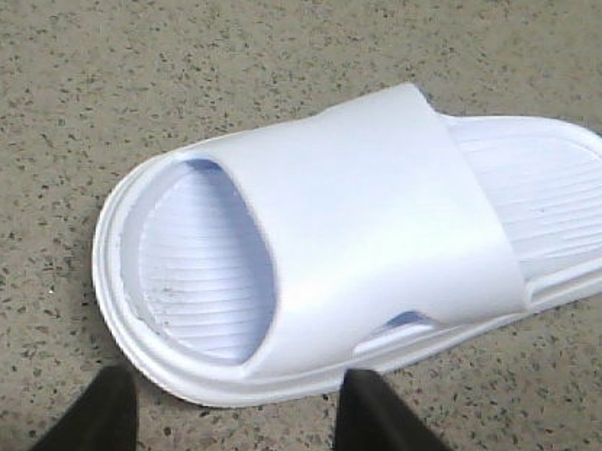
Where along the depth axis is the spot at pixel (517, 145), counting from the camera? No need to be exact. 31 centimeters.
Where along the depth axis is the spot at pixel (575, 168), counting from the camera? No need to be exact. 31 centimeters.
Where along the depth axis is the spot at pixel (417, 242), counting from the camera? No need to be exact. 22 centimeters.
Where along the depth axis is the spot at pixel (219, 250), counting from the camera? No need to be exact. 23 centimeters.
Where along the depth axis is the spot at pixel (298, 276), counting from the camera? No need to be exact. 21 centimeters.
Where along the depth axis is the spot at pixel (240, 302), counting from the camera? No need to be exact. 22 centimeters.
